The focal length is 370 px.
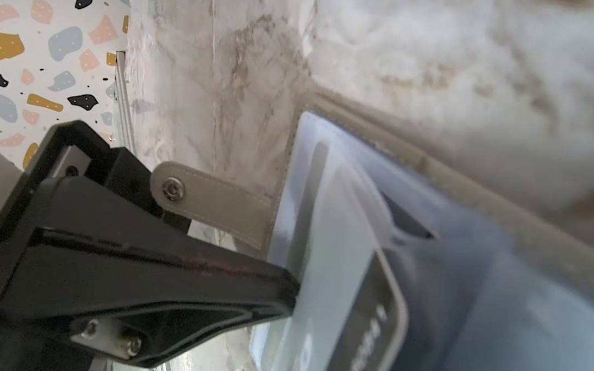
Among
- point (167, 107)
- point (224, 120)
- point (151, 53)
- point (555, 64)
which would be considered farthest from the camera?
point (151, 53)

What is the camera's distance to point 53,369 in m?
0.112

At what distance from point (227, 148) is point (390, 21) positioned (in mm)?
110

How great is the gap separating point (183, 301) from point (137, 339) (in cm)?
4.1

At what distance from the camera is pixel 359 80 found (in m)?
0.105

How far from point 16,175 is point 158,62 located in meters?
0.220

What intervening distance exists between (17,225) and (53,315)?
1.26 inches

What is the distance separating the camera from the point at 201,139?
22.0 cm

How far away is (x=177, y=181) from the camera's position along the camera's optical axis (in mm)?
139

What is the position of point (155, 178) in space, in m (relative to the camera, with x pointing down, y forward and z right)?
(-0.003, 0.139, -0.055)

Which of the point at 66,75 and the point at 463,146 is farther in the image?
the point at 66,75

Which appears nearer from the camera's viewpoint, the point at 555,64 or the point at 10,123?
the point at 555,64

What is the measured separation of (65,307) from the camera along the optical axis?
92 mm

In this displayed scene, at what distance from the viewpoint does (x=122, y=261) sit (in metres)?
0.099

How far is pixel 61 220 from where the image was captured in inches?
4.05

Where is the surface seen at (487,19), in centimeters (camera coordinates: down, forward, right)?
(-2.9, 7.4, 3.6)

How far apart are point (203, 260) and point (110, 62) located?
1.879 feet

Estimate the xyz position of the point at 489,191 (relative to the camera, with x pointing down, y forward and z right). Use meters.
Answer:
(0.001, 0.073, 0.036)

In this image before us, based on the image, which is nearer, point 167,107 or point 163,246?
point 163,246

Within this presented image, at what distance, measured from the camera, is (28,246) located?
101 millimetres

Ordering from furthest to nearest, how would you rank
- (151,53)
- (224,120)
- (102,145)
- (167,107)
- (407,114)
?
1. (151,53)
2. (167,107)
3. (224,120)
4. (102,145)
5. (407,114)

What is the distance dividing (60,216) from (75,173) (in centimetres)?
3.7

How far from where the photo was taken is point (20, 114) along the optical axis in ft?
1.880
